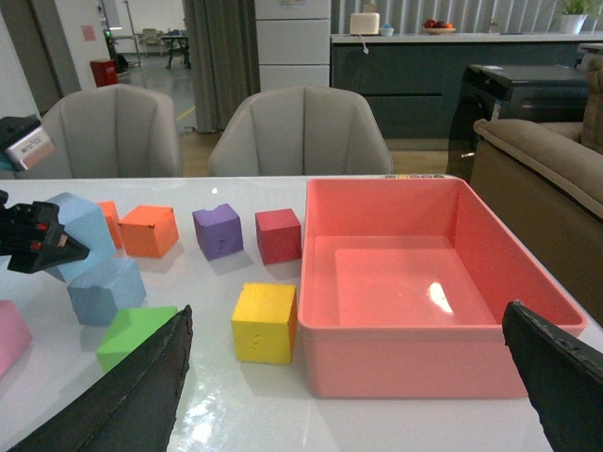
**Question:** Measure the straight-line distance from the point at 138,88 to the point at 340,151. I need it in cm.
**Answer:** Roughly 62.8 centimetres.

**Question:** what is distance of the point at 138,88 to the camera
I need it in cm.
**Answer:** Approximately 110.2 centimetres.

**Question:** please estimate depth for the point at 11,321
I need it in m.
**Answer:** It's 0.411 metres away.

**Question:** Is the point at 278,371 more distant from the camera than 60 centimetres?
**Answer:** nope

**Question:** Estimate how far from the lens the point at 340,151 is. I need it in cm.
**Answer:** About 104.3 centimetres from the camera.

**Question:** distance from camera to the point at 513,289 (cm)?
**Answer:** Depth: 42.4 centimetres.

